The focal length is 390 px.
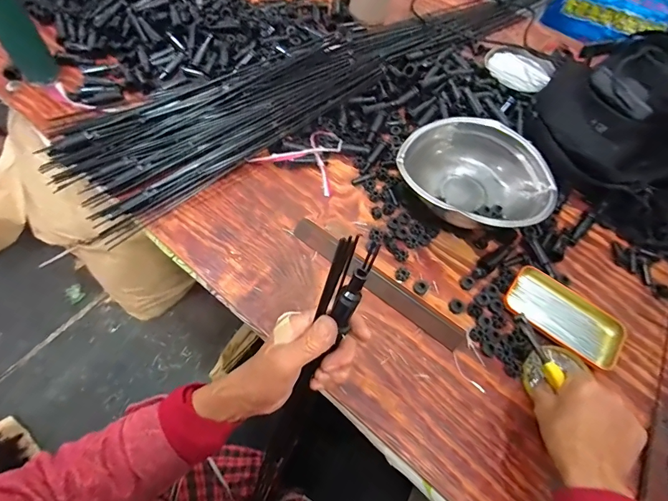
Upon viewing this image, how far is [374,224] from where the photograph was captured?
595 mm

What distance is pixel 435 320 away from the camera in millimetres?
526

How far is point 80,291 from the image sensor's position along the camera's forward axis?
1278 millimetres

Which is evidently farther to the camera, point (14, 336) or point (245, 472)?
point (14, 336)

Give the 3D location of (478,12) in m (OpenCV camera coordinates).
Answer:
(0.335, -0.560, 0.904)

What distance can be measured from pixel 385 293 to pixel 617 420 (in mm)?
269

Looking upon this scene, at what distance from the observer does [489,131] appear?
1.937 ft

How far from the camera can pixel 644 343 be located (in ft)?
1.836

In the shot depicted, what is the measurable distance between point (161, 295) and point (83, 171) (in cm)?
71.0

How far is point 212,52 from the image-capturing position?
2.245 ft

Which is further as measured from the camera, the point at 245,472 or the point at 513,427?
the point at 245,472

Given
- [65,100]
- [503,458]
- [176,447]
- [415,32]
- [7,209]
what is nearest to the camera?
[176,447]

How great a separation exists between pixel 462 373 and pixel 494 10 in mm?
851

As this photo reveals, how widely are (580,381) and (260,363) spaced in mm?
337

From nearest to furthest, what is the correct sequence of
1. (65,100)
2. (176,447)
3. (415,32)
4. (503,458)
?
(176,447), (503,458), (65,100), (415,32)

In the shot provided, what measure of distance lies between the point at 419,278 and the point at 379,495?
36.8cm

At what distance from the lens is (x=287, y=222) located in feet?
1.896

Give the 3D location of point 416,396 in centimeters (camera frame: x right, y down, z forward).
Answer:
(9.8, 17.6, 49.3)

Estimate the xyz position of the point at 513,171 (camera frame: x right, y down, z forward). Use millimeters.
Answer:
(263, -120, 590)

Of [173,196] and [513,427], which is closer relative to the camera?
[513,427]

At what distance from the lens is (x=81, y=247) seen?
1.038m

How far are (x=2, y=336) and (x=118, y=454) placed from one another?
1222 mm

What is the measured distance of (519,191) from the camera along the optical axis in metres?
0.592
